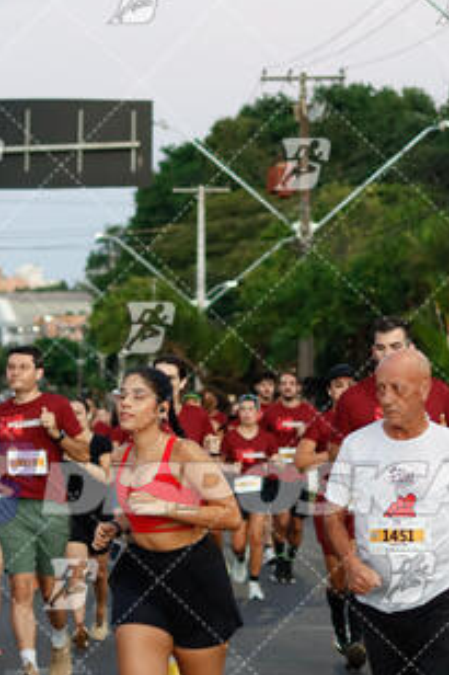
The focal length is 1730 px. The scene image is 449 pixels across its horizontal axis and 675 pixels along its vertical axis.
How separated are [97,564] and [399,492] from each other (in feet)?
23.7

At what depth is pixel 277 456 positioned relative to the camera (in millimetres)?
17022

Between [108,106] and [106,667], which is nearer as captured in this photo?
[106,667]

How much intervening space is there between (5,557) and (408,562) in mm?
4493

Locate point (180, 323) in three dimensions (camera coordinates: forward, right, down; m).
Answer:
(56.69, -1.43, -0.46)

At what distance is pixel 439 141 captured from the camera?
188 ft

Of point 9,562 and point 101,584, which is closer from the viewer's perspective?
point 9,562

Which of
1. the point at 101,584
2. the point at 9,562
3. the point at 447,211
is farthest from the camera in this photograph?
the point at 447,211

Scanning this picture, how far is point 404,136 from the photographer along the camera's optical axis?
7241cm

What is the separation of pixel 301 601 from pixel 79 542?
4.29 meters

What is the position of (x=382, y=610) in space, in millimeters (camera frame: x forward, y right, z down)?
(6573, 601, 1040)

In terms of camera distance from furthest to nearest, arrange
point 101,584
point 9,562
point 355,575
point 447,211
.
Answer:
point 447,211
point 101,584
point 9,562
point 355,575

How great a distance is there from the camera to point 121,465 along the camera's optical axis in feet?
23.7

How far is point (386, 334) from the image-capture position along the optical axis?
8172 mm

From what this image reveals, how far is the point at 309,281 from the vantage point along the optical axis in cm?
4492

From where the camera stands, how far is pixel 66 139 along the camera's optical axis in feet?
83.3

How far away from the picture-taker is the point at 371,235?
152 ft

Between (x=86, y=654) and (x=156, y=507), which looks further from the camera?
(x=86, y=654)

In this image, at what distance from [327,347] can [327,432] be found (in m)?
38.9

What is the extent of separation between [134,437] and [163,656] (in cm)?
89

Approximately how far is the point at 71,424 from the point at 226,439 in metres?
6.71

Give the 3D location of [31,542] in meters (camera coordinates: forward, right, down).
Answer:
(10.48, -1.16, 1.24)

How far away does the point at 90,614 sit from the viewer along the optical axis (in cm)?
1567
